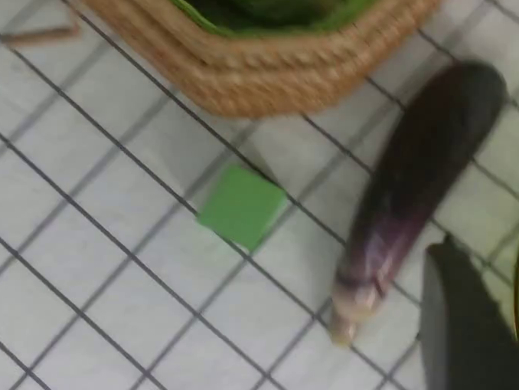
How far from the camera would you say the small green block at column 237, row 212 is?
That's 34.1cm.
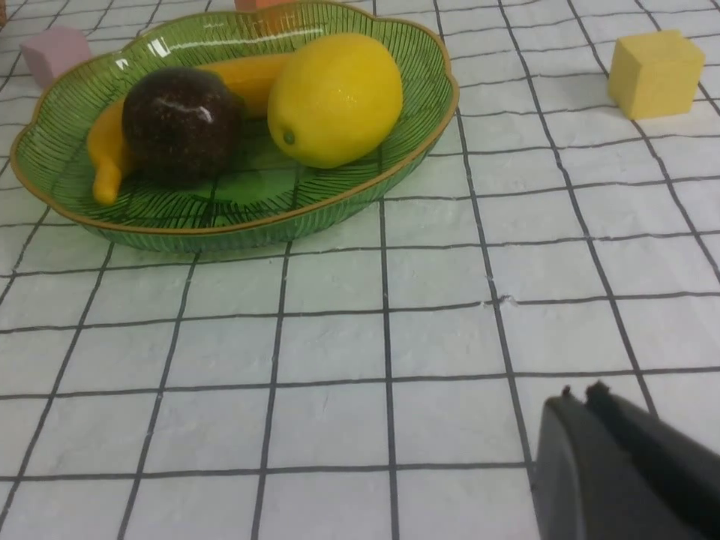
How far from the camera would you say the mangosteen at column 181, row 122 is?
That's 35.2cm.
